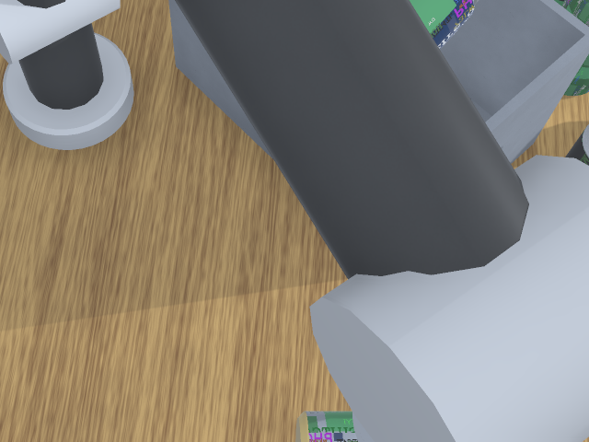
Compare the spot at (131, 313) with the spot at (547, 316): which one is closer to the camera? The spot at (547, 316) is closest.
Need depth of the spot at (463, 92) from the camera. Somewhere near 303 mm.
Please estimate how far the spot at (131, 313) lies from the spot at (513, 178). Just about 512 mm.
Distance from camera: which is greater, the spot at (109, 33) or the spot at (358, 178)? The more distant is the spot at (109, 33).
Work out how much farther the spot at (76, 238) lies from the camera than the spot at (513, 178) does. The spot at (76, 238) is farther by 480 mm.
